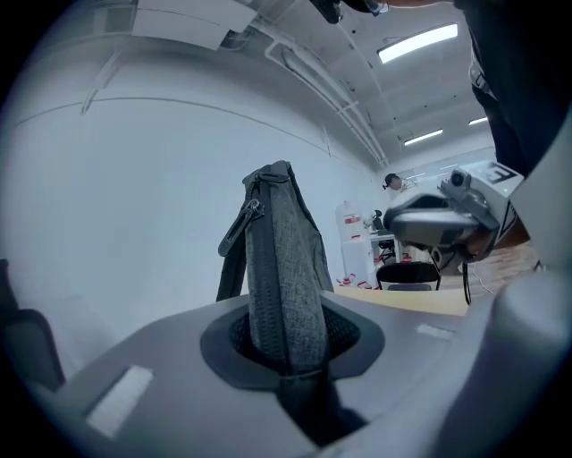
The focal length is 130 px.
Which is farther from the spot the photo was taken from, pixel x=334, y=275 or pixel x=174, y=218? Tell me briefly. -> Between pixel x=174, y=218 and pixel x=334, y=275, the one that lies farther from the camera is pixel x=334, y=275.
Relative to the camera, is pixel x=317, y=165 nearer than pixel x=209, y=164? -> No.
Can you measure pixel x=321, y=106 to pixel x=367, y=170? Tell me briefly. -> From pixel x=321, y=106 to pixel x=367, y=170 it is 222 centimetres.
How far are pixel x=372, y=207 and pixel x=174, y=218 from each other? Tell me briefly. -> The distance from pixel x=372, y=207 to pixel x=174, y=218 is 351 centimetres.
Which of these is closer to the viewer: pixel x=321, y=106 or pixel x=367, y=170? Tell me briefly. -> Depth-wise, of pixel x=321, y=106 and pixel x=367, y=170, the nearer is pixel x=321, y=106.
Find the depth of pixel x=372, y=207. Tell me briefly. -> The depth of pixel x=372, y=207 is 291 centimetres.
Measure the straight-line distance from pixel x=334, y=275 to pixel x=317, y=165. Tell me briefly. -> The straight-line distance between pixel x=334, y=275 and pixel x=317, y=165 is 127 centimetres.
